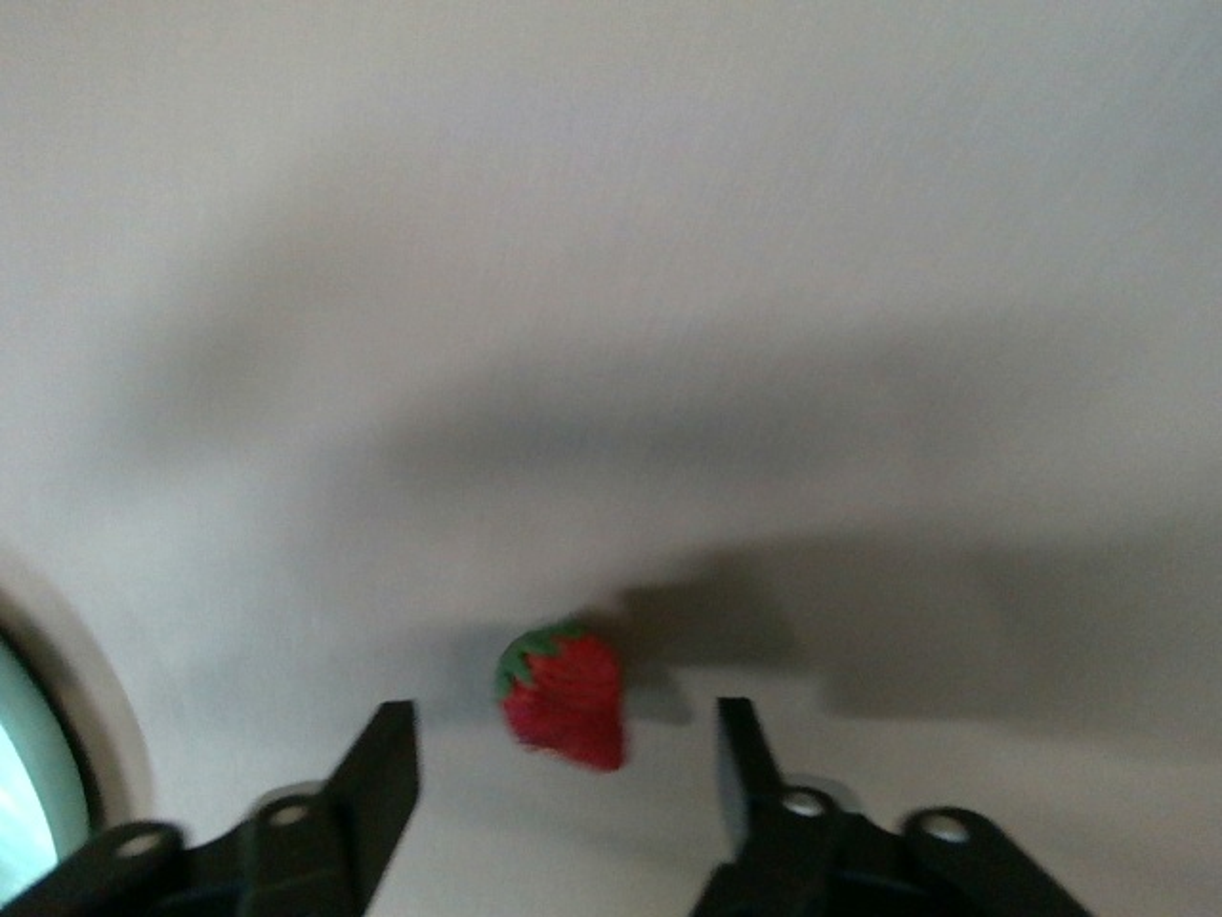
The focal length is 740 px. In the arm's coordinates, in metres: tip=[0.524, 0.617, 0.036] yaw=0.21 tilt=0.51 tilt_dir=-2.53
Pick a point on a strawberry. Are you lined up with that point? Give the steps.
Strawberry: pixel (568, 698)
Going straight down, the gripper lands at: (608, 682)
Offset right in the image ≈ -0.008 m
Offset up in the image ≈ -0.002 m
Image right, in the arm's axes = (cos(yaw), sin(yaw)) = (cos(0.21), sin(0.21)) = (0.978, 0.208)
Image up, in the arm's axes = (-sin(yaw), cos(yaw)) = (-0.208, 0.978)
Move = offset right × image right + offset up × image up = -0.008 × (0.978, 0.208) + (-0.002) × (-0.208, 0.978) = (-0.007, -0.004) m
Target = tip + move = (0.524, 0.617) + (-0.007, -0.004) = (0.517, 0.613) m
Distance to move = √((-0.007)² + (-0.004)²) = 0.008 m
Lined up (within 0.02 m)? 0.008 < 0.02, so yes
